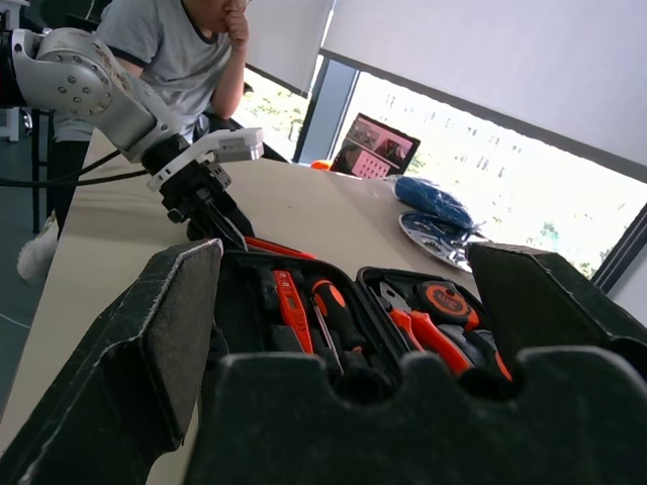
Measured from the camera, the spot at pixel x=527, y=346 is 8 cm away.
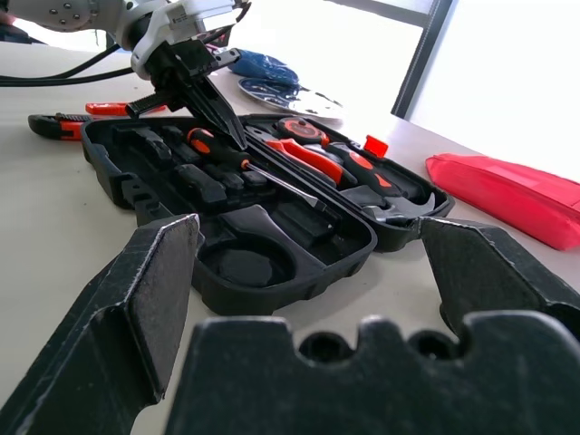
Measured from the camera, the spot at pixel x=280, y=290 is 20 cm away.
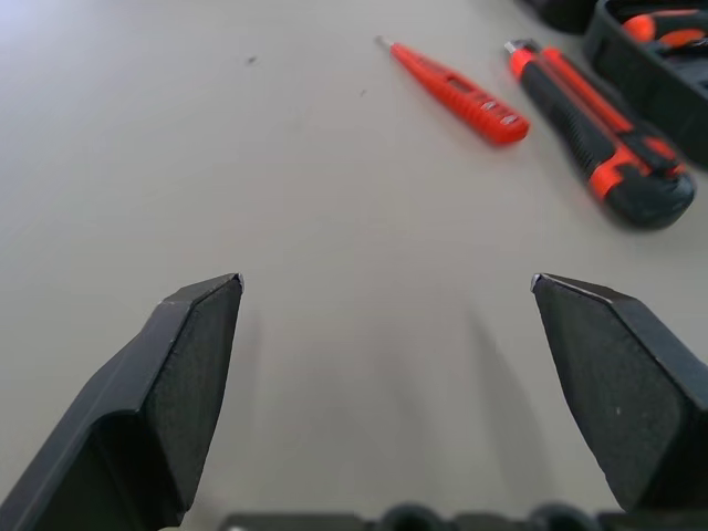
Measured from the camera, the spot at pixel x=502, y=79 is 24 cm away.
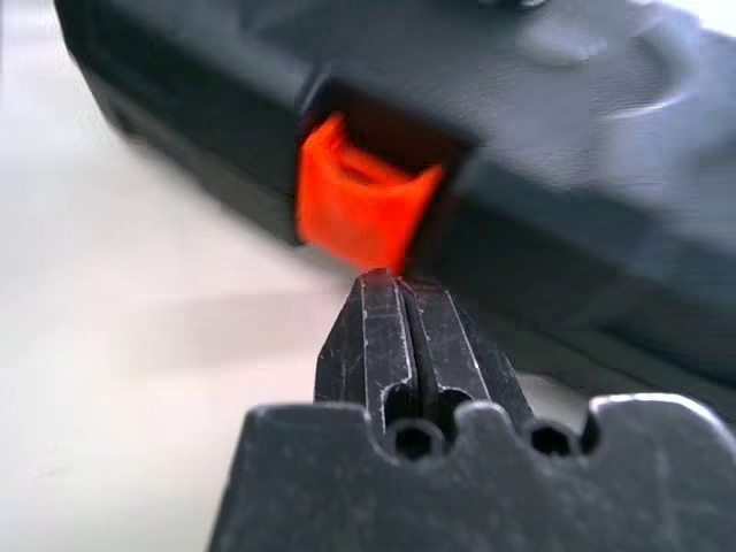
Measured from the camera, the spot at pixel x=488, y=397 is 6 cm away.
